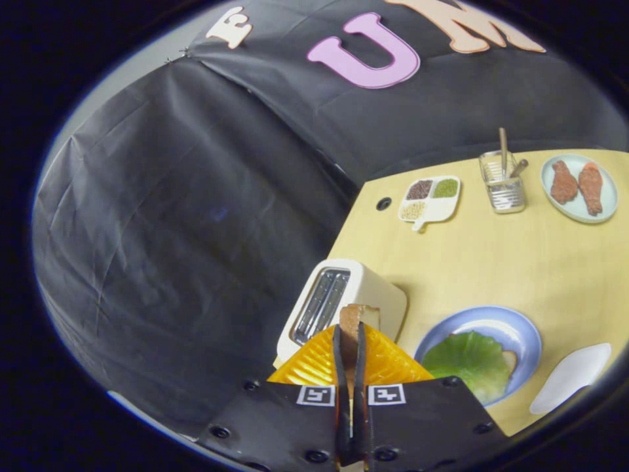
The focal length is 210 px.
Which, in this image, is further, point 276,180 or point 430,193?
point 276,180

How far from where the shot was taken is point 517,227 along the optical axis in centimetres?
26.1

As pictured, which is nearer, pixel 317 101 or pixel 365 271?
pixel 365 271

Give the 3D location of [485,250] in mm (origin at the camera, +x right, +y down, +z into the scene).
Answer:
(304, 26, 296)

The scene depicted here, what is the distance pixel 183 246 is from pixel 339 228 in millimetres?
600

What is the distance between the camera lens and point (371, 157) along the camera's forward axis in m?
0.729

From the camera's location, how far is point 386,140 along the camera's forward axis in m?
0.629

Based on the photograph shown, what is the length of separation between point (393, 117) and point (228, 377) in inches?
47.50

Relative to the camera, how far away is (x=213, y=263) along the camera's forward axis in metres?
0.667

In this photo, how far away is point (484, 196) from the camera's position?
14.17 inches

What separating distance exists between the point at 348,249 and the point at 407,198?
0.794ft

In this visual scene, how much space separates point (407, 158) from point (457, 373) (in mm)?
722

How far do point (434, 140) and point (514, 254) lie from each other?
1.566 ft

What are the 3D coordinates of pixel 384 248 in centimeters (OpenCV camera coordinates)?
(17.3, 3.4, 51.6)

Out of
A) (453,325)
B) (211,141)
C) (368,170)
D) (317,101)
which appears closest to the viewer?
(453,325)

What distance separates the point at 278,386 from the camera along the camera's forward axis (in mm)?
62

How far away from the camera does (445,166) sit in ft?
1.726

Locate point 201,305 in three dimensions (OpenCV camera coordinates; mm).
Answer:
(-399, 259, 630)

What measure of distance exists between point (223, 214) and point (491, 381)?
82.2cm

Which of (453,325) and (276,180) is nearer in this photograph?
(453,325)

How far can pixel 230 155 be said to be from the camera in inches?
27.14

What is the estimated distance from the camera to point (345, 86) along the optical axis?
48.0 centimetres

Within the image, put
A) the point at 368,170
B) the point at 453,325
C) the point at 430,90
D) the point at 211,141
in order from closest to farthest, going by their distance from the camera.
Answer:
1. the point at 453,325
2. the point at 430,90
3. the point at 211,141
4. the point at 368,170
